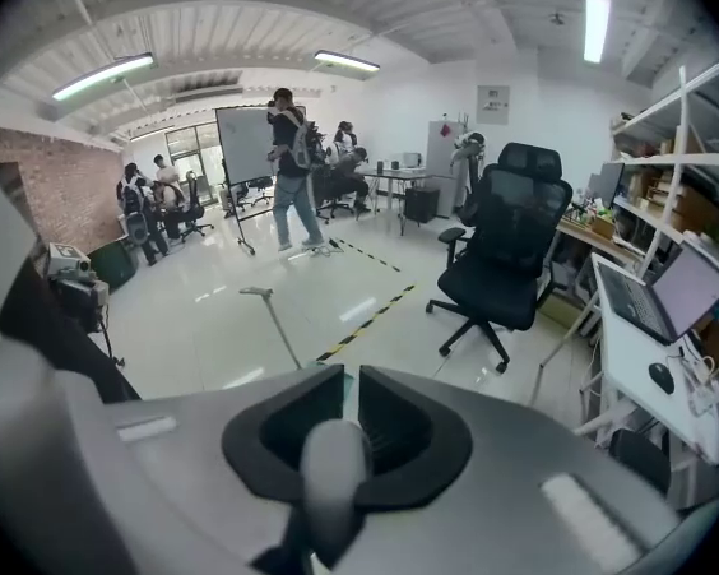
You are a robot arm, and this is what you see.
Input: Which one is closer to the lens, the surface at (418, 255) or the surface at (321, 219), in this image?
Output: Checking the surface at (418, 255) against the surface at (321, 219), the one with less depth is the surface at (418, 255).
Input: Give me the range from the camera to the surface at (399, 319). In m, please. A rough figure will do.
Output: The image puts the surface at (399, 319) at a depth of 1.4 metres.
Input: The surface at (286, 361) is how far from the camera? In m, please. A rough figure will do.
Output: The distance between the lens and the surface at (286, 361) is 1.1 metres.
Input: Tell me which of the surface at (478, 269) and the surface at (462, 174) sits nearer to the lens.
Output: Comparing the surface at (478, 269) and the surface at (462, 174), the smaller distance from the camera belongs to the surface at (478, 269).
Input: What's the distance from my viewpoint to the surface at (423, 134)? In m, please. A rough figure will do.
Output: The camera sees the surface at (423, 134) at a depth of 3.0 metres.
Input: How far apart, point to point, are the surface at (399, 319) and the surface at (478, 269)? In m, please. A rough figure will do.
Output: Between the surface at (399, 319) and the surface at (478, 269), the distance is 0.6 metres.
